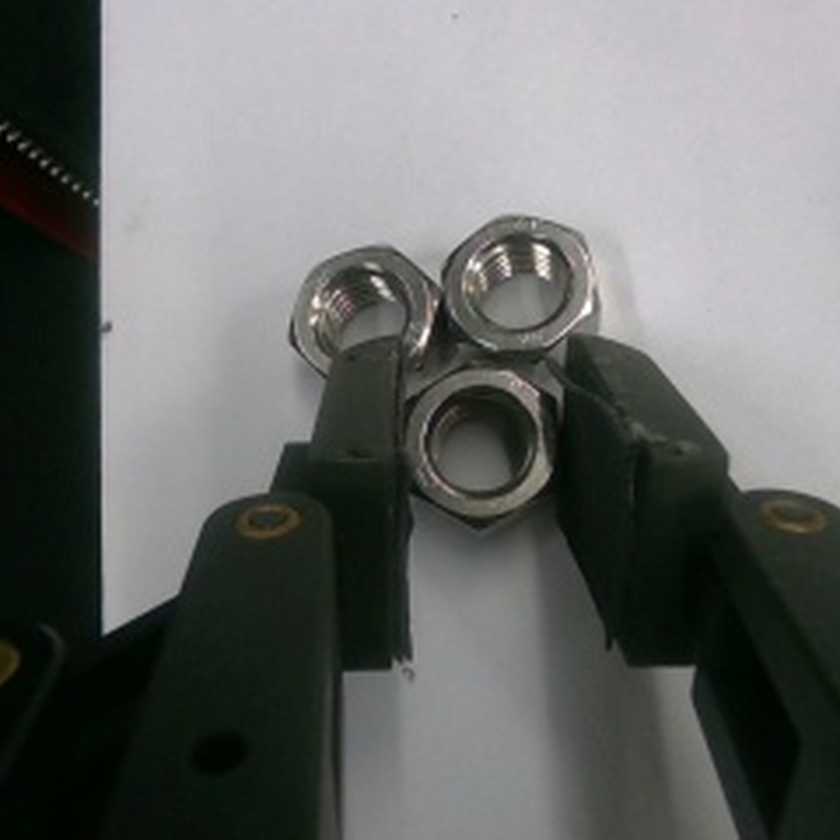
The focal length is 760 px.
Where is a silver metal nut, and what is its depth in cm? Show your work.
Location: (484, 393)
Opposite edges: (481, 369), (481, 526)
Apparent size = 526 - 369 = 157 px
Physical size ≈ 1.8 cm
Depth = focal length × physical size / apparent size = 760 × 1.8 / 157 = 8.7 cm
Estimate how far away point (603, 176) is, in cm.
11.9
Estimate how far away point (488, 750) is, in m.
0.099
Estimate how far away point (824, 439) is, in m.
0.102
